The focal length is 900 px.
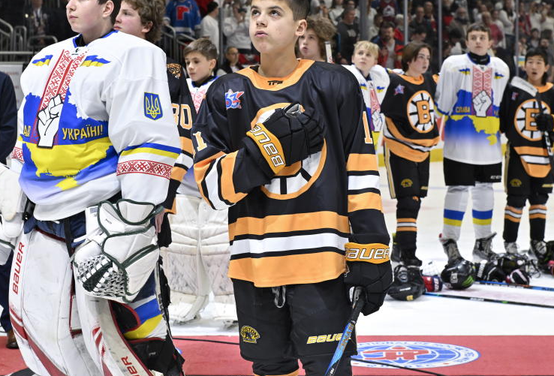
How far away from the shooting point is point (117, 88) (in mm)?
2677

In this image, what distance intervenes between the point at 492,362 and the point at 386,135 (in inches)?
88.9

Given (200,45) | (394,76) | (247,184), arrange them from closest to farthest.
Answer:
(247,184) < (200,45) < (394,76)

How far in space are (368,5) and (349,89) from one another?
9.50m

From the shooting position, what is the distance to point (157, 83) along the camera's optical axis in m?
2.75

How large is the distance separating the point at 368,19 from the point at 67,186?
31.0 ft

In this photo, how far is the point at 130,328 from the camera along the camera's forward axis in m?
2.87

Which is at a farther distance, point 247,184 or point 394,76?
point 394,76

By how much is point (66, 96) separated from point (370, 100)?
3.47 meters

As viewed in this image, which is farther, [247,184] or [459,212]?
[459,212]

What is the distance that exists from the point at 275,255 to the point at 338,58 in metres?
8.83

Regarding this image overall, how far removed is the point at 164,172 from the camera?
2.70m

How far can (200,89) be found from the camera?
4.80 meters

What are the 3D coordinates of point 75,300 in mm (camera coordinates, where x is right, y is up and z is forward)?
(-620, -346, 2763)

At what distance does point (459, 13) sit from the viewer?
12.4 m

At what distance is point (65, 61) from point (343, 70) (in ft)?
2.82

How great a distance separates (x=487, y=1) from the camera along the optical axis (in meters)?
12.8

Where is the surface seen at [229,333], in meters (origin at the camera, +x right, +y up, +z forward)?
(-0.25, -0.76, 4.70)

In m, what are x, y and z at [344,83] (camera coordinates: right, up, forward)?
(0.20, 0.30, 2.58)

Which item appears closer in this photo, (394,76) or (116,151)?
(116,151)

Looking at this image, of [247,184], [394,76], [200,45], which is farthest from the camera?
[394,76]

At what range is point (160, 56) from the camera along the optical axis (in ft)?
9.22

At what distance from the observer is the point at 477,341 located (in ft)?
14.7
